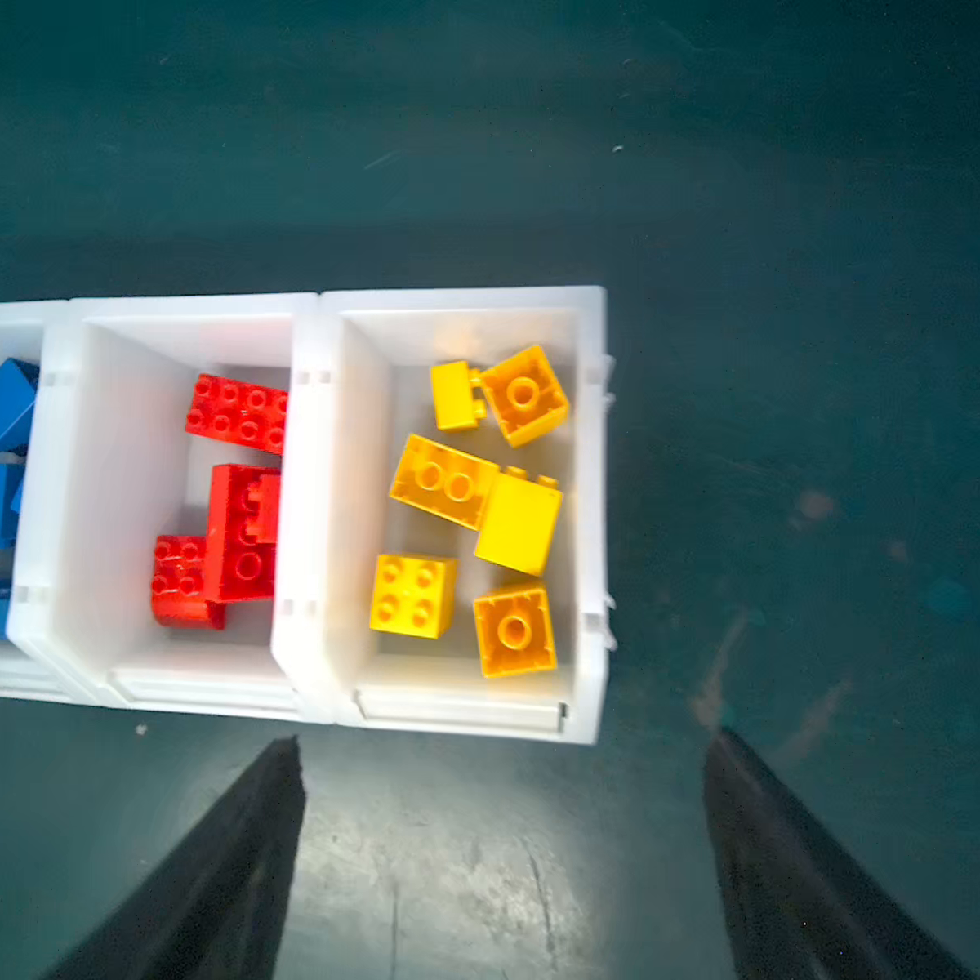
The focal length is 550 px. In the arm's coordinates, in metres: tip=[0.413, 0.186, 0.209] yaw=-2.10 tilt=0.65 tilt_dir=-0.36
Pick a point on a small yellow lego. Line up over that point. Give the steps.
Small yellow lego: pixel (516, 644)
Going straight down, the gripper lands at: (527, 646)
Offset right in the image ≈ -0.005 m
Offset up in the image ≈ 0.001 m
Image right, in the arm's axes = (cos(yaw), sin(yaw)) = (cos(-2.10), sin(-2.10)) = (-0.505, -0.863)
Image up, in the arm's axes = (-sin(yaw), cos(yaw)) = (0.863, -0.505)
Move = offset right × image right + offset up × image up = -0.005 × (-0.505, -0.863) + 0.001 × (0.863, -0.505) = (0.003, 0.004) m
New position = tip + move = (0.413, 0.186) + (0.003, 0.004) = (0.416, 0.190) m
Distance to move = √(0.003² + 0.004²) = 0.005 m
Lined up already (within 0.02 m)? 0.005 < 0.02, so yes
